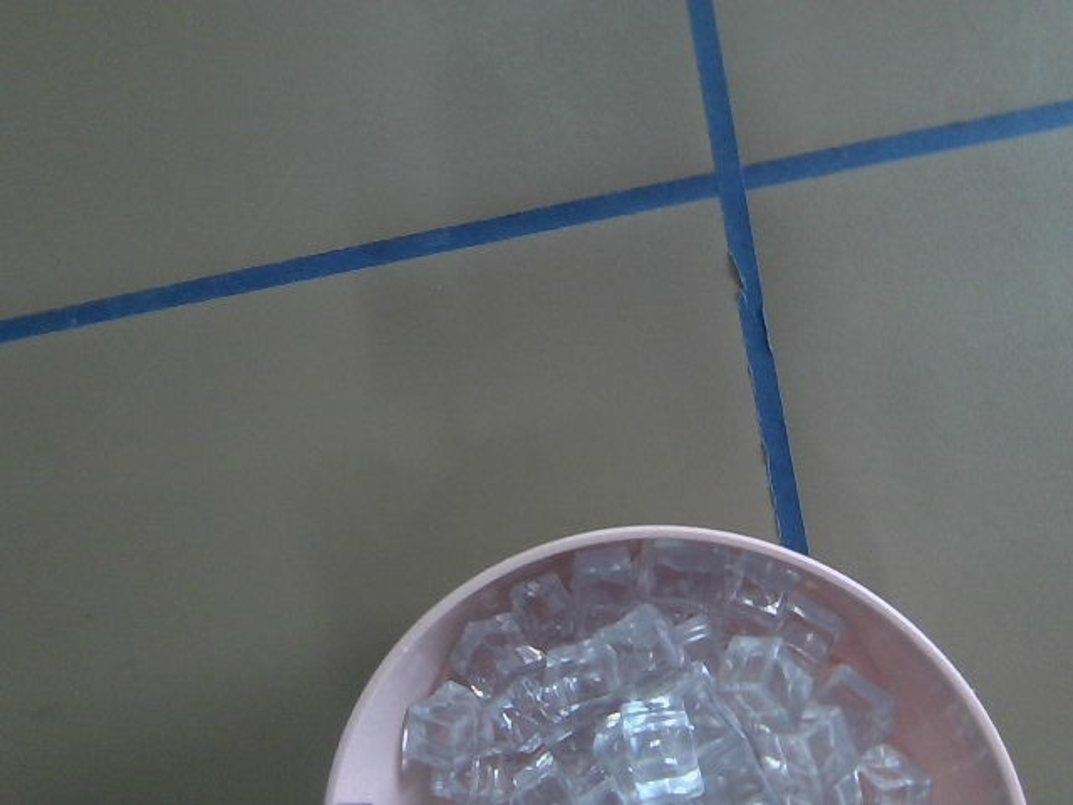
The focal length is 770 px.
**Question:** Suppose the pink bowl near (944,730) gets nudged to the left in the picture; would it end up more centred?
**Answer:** yes

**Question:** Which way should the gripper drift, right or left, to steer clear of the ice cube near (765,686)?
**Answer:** left

